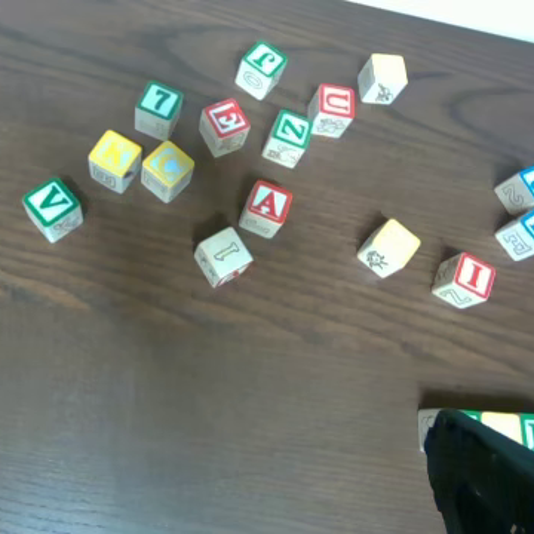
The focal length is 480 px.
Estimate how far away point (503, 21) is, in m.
0.481
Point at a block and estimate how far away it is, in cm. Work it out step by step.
Position in the image: (117, 153)
Edge pixels: (102, 182), (127, 140)
Span in pixels = sqrt((127 - 102)**2 + (182 - 140)**2) = 49 px
True span ~ 3.7 cm
Distance from the camera = focal length * true span / span in pixels = 480 * 3.7 / 49 = 36.2 cm
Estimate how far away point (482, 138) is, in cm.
44.9
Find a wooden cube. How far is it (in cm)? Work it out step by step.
Position in the image: (463, 284)
Edge pixels: (452, 304), (476, 258)
Span in pixels = sqrt((476 - 452)**2 + (304 - 258)**2) = 52 px
True span ~ 4.0 cm
Distance from the camera = focal length * true span / span in pixels = 480 * 4.0 / 52 = 36.9 cm
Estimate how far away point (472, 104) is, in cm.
46.0
